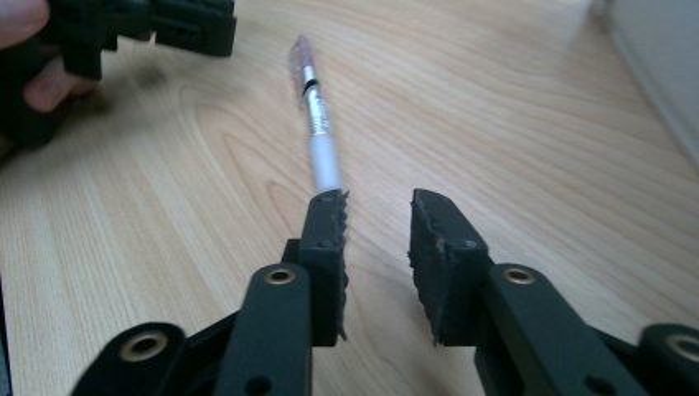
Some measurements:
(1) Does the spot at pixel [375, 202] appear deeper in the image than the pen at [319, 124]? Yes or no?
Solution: no
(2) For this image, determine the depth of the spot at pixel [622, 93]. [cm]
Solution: The spot at pixel [622, 93] sits about 15.3 centimetres away.
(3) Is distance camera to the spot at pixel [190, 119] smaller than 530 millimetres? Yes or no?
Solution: yes
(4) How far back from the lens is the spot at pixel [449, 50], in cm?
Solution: 19.5 centimetres or so.
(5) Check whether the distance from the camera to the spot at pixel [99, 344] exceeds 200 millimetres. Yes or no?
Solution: no
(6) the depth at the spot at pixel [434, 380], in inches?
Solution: Roughly 4.2 inches.
